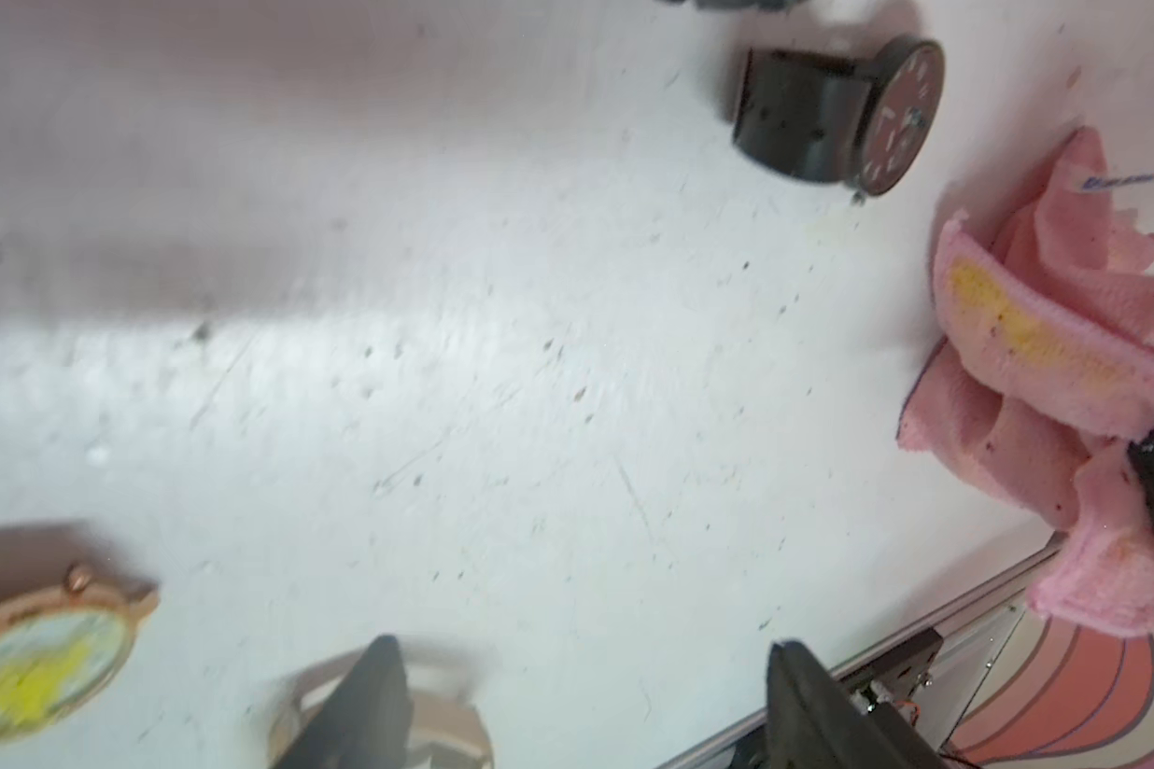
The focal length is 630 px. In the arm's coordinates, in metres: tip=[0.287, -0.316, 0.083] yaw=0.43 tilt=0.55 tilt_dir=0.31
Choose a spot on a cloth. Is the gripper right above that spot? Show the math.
Cloth: pixel (1084, 350)
Spot straight below the gripper: (423, 411)
Gap right in the image: about 0.189 m
Gap up in the image: about -0.015 m (as if seen from straight overhead; perspective puts the point's pixel above the landing spot)
Image right, in the arm's axes = (cos(yaw), sin(yaw)) = (cos(0.43), sin(0.43)) = (0.909, 0.417)
Image up, in the arm's axes = (-sin(yaw), cos(yaw)) = (-0.417, 0.909)
Move = gap right * image right + gap up * image up = 0.189 * (0.909, 0.417) + (-0.015) * (-0.417, 0.909) = (0.178, 0.065) m
Goal = tip + move = (0.287, -0.316) + (0.178, 0.065) = (0.465, -0.251) m
Length of the move = sqrt(0.178^2 + 0.065^2) = 0.189 m
Lined up (within 0.02 m)? 0.189 >= 0.02, so no
